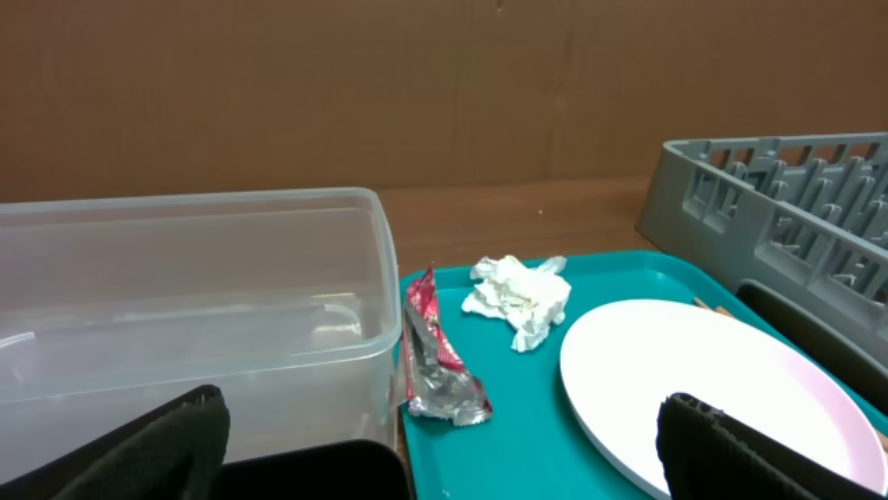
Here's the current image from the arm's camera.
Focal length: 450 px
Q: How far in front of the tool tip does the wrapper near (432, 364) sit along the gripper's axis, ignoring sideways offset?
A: 0.17m
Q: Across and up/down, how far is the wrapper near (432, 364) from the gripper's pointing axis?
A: left by 0.01m / down by 0.13m
